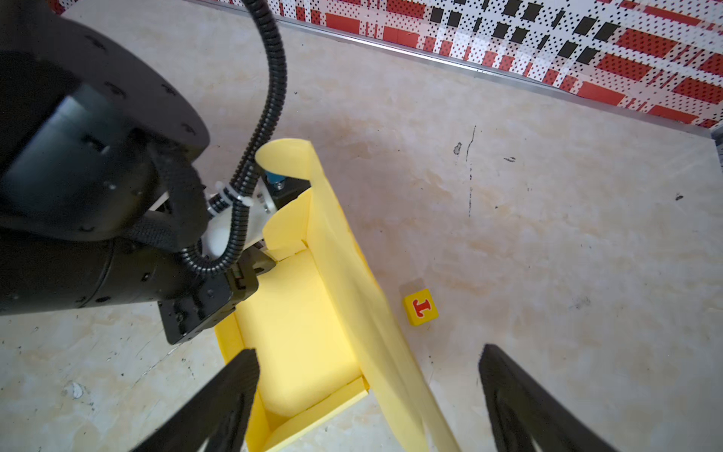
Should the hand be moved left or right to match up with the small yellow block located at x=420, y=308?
My answer: right.

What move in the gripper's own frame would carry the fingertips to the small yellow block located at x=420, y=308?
The gripper should go 6.0 centimetres to the right, 11.1 centimetres down and 13.9 centimetres forward.

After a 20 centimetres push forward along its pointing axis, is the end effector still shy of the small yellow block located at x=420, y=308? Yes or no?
No.

